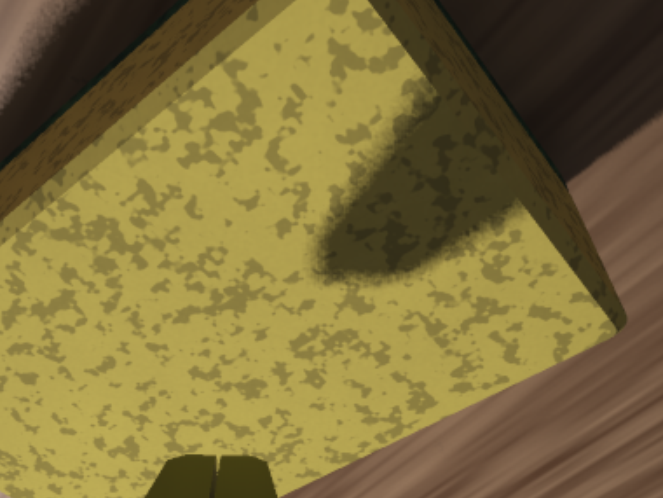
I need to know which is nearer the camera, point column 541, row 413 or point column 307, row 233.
point column 307, row 233
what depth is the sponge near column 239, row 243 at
about 0.098 metres
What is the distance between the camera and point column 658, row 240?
about 0.148 metres
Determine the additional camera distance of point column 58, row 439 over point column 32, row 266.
about 0.021 metres
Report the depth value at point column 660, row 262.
about 0.151 metres
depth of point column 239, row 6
about 0.086 metres
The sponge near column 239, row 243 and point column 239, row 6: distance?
about 0.029 metres
